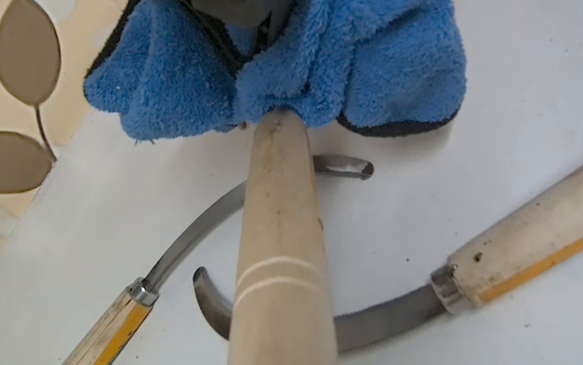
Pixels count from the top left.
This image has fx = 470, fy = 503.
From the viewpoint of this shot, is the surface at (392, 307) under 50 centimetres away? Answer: yep
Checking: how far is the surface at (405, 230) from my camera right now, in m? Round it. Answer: 0.22 metres or so.
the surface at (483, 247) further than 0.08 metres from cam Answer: yep
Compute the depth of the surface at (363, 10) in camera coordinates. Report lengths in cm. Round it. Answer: It's 16 centimetres away.
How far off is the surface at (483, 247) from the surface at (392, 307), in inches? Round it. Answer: Straight line: 2 inches.
